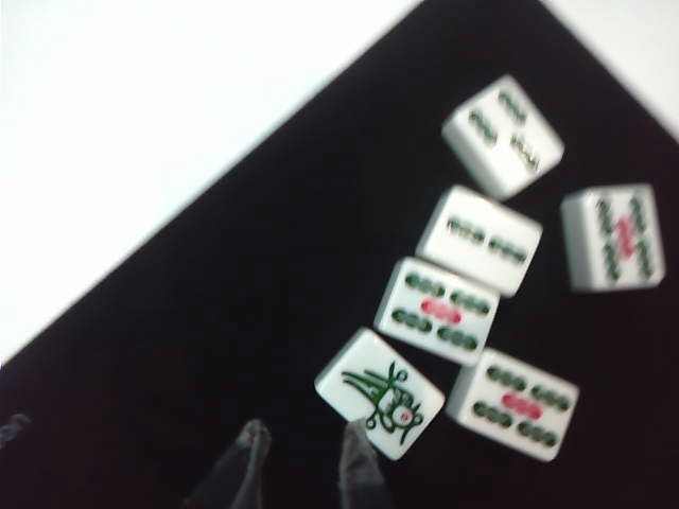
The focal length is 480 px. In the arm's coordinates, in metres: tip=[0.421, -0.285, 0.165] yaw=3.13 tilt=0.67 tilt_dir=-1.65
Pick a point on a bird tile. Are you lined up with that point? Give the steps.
Bird tile: pixel (380, 393)
Going straight down, the gripper lands at: (312, 384)
Offset right in the picture ≈ 0.028 m
Offset up in the picture ≈ -0.001 m
Picture right, in the arm's axes = (cos(yaw), sin(yaw)) = (cos(3.13), sin(3.13)) = (-1.000, 0.012)
Picture up, in the arm's axes = (-sin(yaw), cos(yaw)) = (-0.012, -1.000)
Move = offset right × picture right + offset up × picture up = 0.028 × (-1.000, 0.012) + (-0.001) × (-0.012, -1.000) = (-0.028, 0.001) m
Goal = tip + move = (0.421, -0.285) + (-0.028, 0.001) = (0.393, -0.284) m
Length of the move = √((-0.028)² + 0.001²) = 0.028 m
Lined up (within 0.02 m)? 0.028 ≥ 0.02, so no
